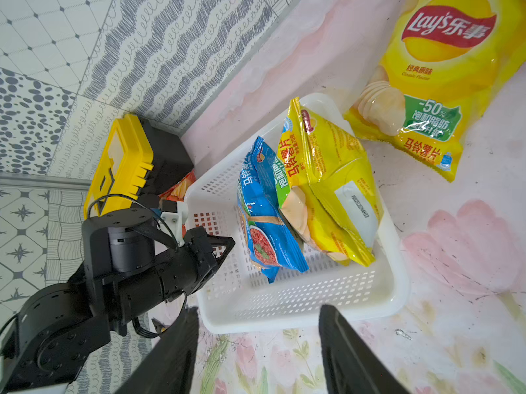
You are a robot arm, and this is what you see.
The white perforated plastic basket seen at x=243, y=304 stays put; if you carried the yellow glossy chip bag seen at x=462, y=44 there, would you move it right or left across the image?
A. left B. right
-> A
The white perforated plastic basket seen at x=243, y=304 is the goal; which way does the yellow glossy chip bag seen at x=462, y=44 move relative to the camera: farther or closer?
A. farther B. closer
-> A
With respect to the picture, does the white perforated plastic basket seen at x=243, y=304 head down or up to reach the yellow glossy chip bag seen at x=462, y=44?
A. up B. down
-> A
